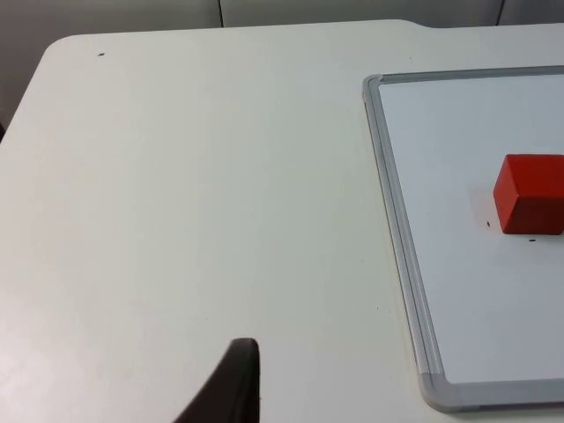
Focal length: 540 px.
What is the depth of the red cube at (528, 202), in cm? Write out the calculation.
Actual size ≈ 6.8 cm
Opposite edges: (528, 154), (528, 233)
Size in pixels = 233 - 154 = 79 px
Distance = focal length · actual size / size in pixels = 540 · 6.8 / 79 = 46.5 cm
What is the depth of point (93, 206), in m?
0.53
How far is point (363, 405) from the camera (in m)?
0.39
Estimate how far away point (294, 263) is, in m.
0.48
